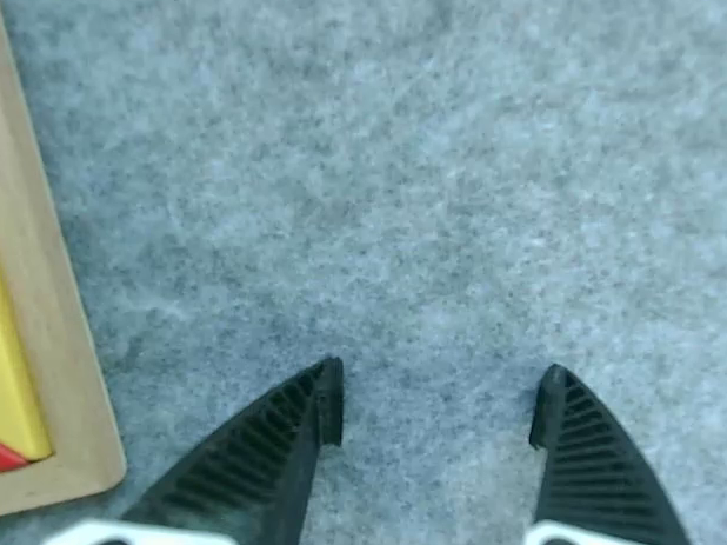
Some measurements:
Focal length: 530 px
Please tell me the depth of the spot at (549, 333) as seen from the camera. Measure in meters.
0.116 m
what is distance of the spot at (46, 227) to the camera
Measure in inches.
4.4 in
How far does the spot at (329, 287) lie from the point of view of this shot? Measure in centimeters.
11.7 cm
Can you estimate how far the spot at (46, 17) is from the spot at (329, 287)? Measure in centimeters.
8.3 cm
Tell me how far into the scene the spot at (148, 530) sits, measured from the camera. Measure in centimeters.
7.4 cm
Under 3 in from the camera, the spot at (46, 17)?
nope
